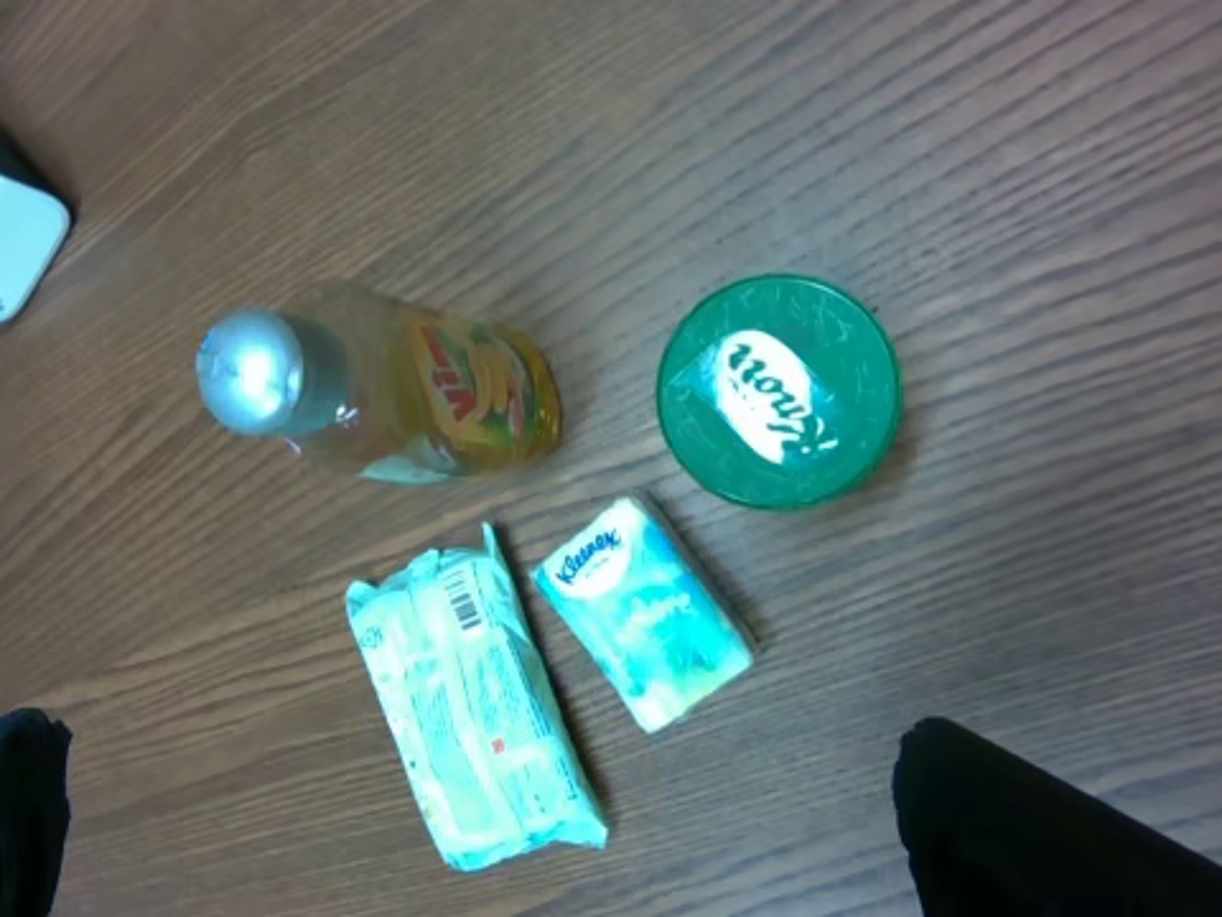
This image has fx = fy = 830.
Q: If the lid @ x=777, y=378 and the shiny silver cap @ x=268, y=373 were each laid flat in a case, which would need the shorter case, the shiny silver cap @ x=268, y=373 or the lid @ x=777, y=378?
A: The shiny silver cap.
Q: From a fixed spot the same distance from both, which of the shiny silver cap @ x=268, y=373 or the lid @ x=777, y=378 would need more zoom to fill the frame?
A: The shiny silver cap.
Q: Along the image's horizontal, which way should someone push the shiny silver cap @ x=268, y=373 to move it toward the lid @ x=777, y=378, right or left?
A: Right.
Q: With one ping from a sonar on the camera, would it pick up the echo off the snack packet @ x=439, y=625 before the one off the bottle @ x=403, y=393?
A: No.
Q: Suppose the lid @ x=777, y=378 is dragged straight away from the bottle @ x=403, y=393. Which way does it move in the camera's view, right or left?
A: Right.
